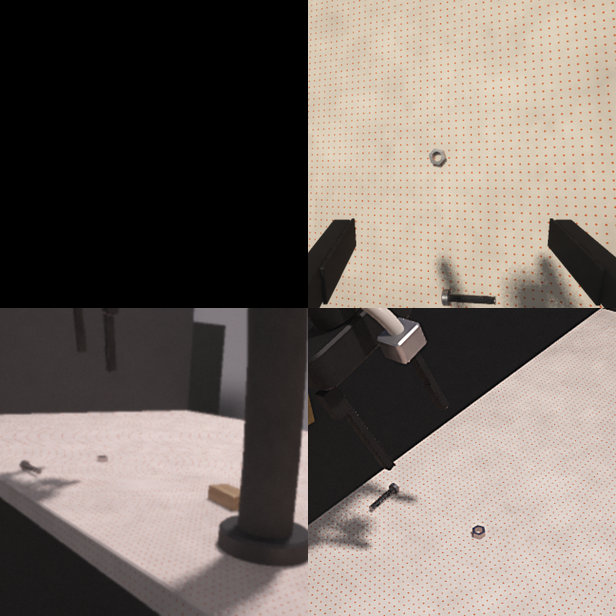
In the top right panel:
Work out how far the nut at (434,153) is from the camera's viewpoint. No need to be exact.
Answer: 30cm or so.
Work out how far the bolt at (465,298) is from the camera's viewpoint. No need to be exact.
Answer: 28cm or so.
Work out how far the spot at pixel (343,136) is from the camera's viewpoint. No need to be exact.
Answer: 32cm or so.
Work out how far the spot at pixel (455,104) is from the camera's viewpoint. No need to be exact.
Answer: 31cm or so.
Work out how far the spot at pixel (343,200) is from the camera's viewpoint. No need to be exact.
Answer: 32cm or so.
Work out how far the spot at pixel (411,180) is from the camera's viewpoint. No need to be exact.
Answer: 31cm or so.
